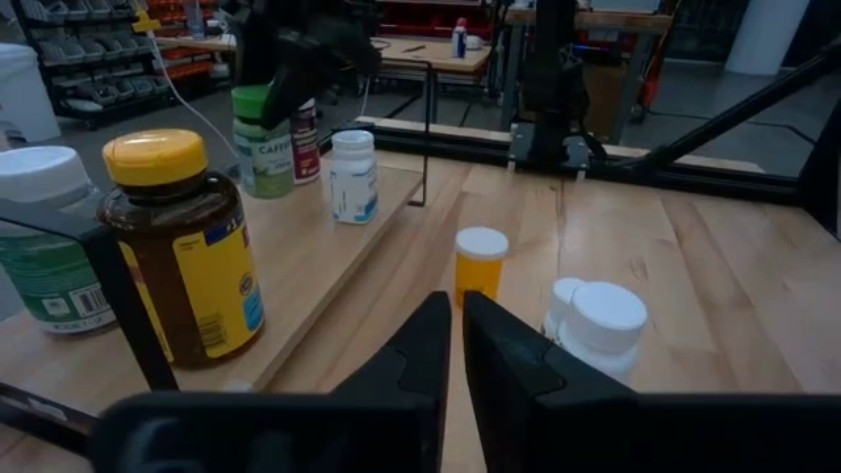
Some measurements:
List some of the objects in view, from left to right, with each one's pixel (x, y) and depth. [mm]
- green bottle white lid: [45, 172]; 240 mm
- green supplement bottle: [51, 275]; 254 mm
- black storage rack: [120, 111]; 3357 mm
- brown bottle yellow lid: [147, 158]; 206 mm
- wooden shelf: [302, 256]; 378 mm
- white pill bottle: [354, 171]; 399 mm
- spray can: [459, 36]; 1891 mm
- white pill bottle: [561, 297]; 304 mm

